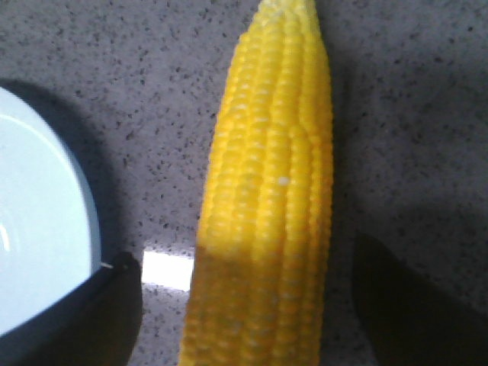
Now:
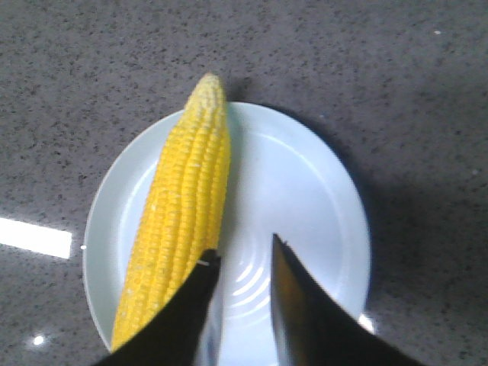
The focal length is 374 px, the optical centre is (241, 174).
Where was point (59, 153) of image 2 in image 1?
out of view
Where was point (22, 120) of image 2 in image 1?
out of view
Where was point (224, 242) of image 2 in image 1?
out of view
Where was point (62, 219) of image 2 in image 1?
out of view
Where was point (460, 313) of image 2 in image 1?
hidden
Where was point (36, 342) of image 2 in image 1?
out of view
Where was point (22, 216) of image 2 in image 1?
out of view
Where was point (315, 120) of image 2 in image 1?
[60, 99]
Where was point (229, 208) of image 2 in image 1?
out of view
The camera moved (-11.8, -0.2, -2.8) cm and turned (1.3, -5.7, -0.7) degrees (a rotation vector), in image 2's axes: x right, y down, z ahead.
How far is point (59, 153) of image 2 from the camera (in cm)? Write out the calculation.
Match in image 1: out of view, so can't triangulate
Depth ≈ 29.6 cm
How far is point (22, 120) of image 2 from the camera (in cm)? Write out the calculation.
Match in image 1: out of view, so can't triangulate
Depth ≈ 31.3 cm
